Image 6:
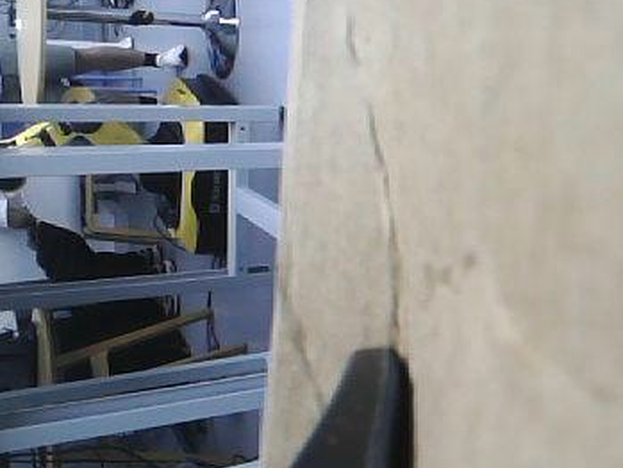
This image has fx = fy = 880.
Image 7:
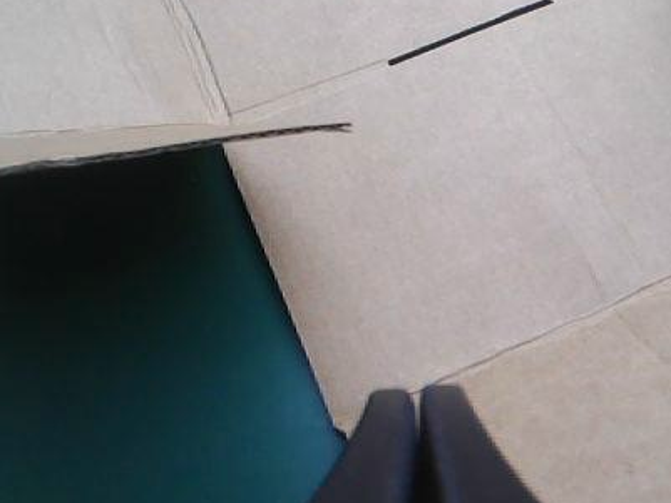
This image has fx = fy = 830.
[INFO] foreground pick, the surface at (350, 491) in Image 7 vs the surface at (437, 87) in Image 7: the surface at (350, 491) in Image 7
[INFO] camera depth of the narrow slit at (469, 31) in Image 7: 0.9 feet
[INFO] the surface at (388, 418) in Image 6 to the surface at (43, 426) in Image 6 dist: 7.4 feet
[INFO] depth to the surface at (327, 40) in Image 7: 0.9 feet
